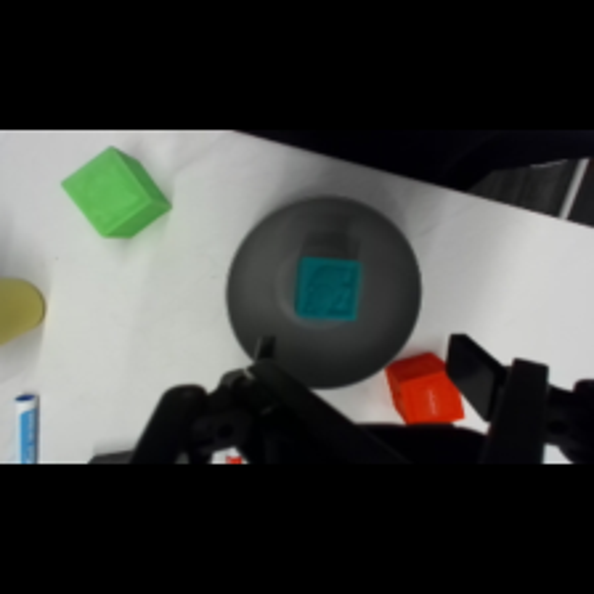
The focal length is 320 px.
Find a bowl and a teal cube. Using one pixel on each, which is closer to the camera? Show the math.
Bowl: pixel (266, 266), depth: about 33.2 cm
Teal cube: pixel (327, 290), depth: about 28.9 cm
Comparison: 28.9 < 33.2
Closer to the camera: teal cube
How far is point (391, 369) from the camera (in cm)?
34.5
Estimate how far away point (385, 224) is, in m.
0.29
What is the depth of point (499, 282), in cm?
35.5
